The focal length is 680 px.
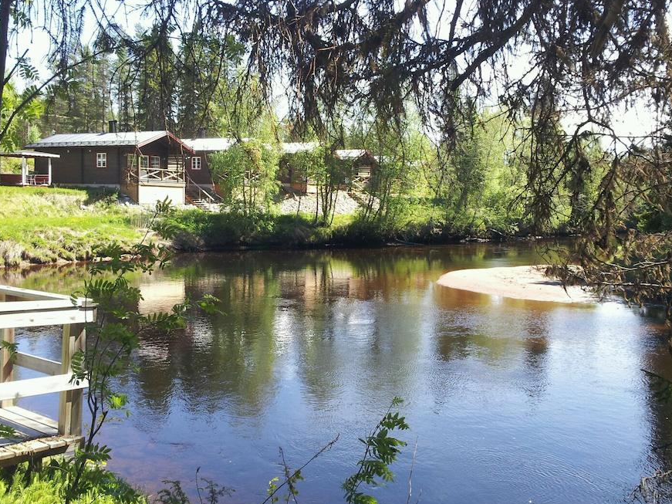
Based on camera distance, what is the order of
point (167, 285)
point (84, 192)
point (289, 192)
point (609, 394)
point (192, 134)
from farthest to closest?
point (289, 192) → point (84, 192) → point (167, 285) → point (609, 394) → point (192, 134)

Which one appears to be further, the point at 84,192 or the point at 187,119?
the point at 84,192

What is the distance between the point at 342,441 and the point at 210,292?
1360 cm

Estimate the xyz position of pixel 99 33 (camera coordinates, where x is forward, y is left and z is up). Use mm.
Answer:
(3132, 1070, 987)

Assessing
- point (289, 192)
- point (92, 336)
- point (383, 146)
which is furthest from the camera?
point (289, 192)

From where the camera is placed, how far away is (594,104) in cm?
377

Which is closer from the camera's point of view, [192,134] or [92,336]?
[192,134]

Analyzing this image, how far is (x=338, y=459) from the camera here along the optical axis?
8859 millimetres

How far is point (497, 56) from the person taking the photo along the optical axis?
12.8 feet

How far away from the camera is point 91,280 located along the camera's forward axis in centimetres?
347

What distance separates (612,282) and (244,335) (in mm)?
10904

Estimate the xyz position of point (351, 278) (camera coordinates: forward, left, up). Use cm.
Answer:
(2779, -63, -107)

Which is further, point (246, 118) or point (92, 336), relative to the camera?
point (92, 336)

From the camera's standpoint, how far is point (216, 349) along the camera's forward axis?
14.8 metres

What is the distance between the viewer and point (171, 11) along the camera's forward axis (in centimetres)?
322

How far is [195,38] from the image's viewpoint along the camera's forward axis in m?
3.23

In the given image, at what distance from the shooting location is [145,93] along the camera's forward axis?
11.1 ft

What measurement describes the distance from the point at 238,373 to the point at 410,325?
6.34m

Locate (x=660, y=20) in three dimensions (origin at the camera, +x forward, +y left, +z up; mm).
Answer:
(3744, -1794, 1281)

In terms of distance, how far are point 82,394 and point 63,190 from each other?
119 ft

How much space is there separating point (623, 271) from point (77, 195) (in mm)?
37171

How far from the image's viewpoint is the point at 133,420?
10.1 m

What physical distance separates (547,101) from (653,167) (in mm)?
1654
